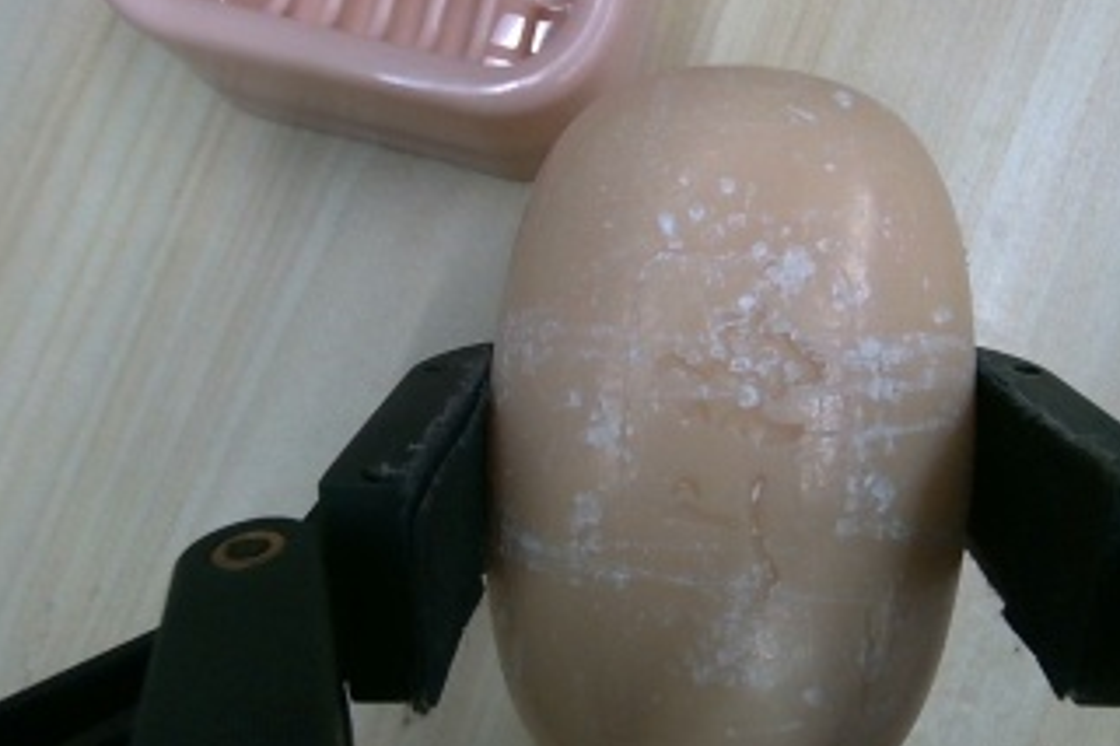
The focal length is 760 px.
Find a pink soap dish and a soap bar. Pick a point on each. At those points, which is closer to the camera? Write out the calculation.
Pink soap dish: pixel (341, 43), depth ≈ 11.2 cm
Soap bar: pixel (733, 415), depth ≈ 7.3 cm
Comparison: 7.3 < 11.2
Closer: soap bar
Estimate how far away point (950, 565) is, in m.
0.083
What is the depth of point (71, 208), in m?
0.144
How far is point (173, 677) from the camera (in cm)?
5.2
